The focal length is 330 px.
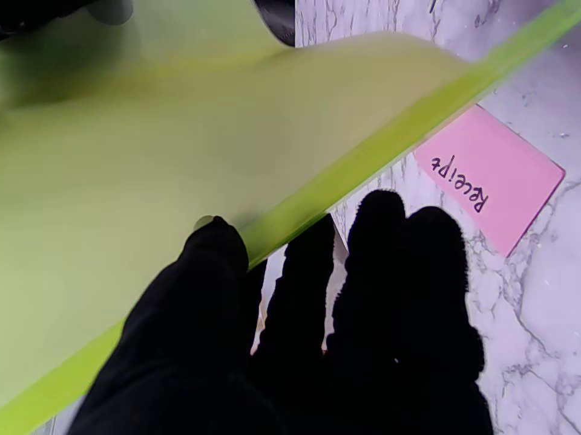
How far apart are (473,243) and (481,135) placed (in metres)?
0.09

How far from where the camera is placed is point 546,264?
0.723 ft

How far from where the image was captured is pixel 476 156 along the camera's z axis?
0.27m

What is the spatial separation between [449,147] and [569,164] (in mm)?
108

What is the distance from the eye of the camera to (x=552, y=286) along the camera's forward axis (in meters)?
0.22

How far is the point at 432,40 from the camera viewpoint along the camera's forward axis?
0.30m

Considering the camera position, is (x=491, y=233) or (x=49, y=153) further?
(x=491, y=233)

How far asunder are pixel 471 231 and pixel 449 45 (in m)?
0.15

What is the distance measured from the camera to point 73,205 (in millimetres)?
144

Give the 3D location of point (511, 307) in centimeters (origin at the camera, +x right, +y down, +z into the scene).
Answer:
(16.4, 6.8, 25.4)

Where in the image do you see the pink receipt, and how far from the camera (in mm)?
(487, 176), 260 mm

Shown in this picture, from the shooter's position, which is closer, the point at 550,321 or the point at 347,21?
the point at 550,321

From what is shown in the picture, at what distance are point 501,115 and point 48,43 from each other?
301mm

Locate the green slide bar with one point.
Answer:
(372,151)

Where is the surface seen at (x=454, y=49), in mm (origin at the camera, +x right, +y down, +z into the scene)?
(130, -134, 278)

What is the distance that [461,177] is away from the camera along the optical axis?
29.0 centimetres

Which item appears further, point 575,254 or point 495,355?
point 495,355

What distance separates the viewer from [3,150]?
0.535 ft

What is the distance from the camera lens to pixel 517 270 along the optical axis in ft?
0.80
